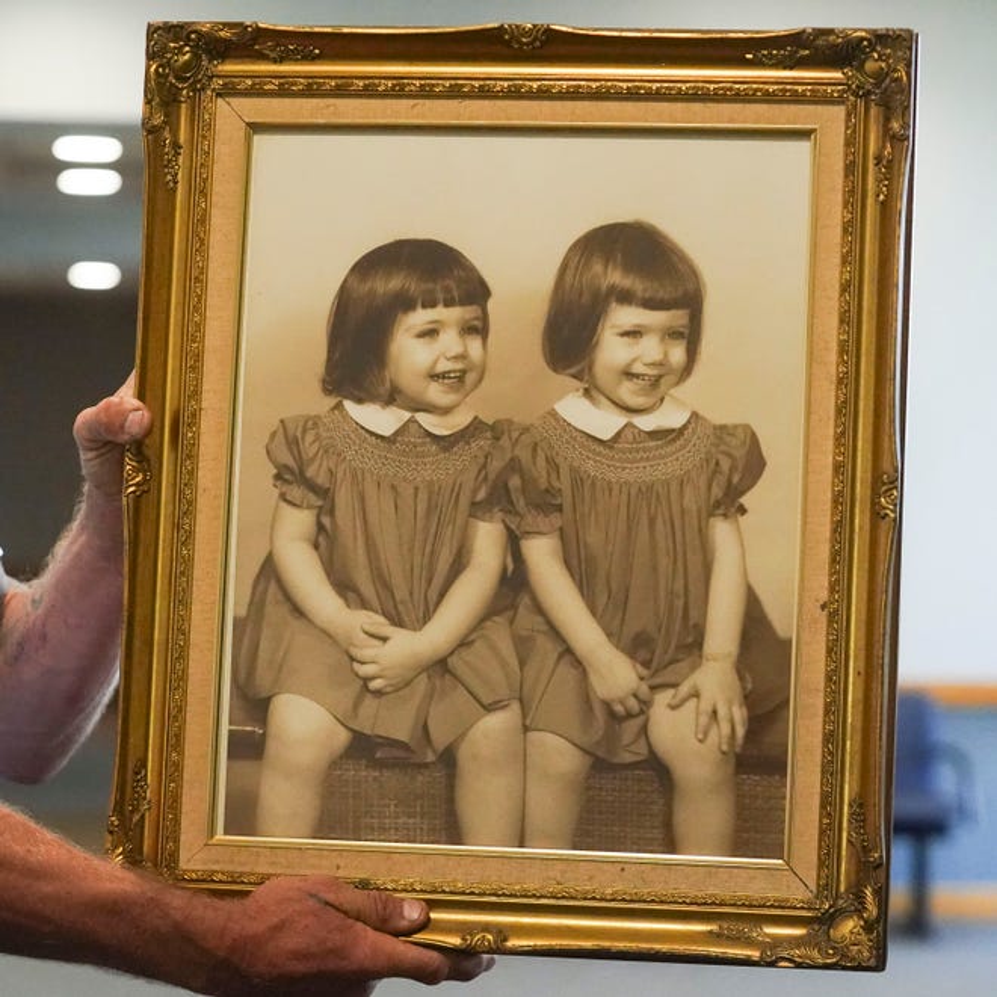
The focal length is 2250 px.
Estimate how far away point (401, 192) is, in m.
1.55
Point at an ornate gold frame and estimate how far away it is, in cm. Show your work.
Pixel: (834, 476)
Edges: (434, 30), (645, 952)
Apparent span = sqrt((645 - 434)**2 + (952 - 30)**2) = 946 px
Actual span ~ 64.0 cm
Depth = focal length * actual span / apparent span = 2250 * 64.0 / 946 = 152.2 cm
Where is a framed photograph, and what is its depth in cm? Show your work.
Pixel: (524, 476)
Edges: (487, 30), (562, 952)
Apparent span = sqrt((562 - 487)**2 + (952 - 30)**2) = 925 px
Actual span ~ 63.0 cm
Depth = focal length * actual span / apparent span = 2250 * 63.0 / 925 = 153.2 cm
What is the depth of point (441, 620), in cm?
153.6
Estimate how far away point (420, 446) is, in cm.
154.4
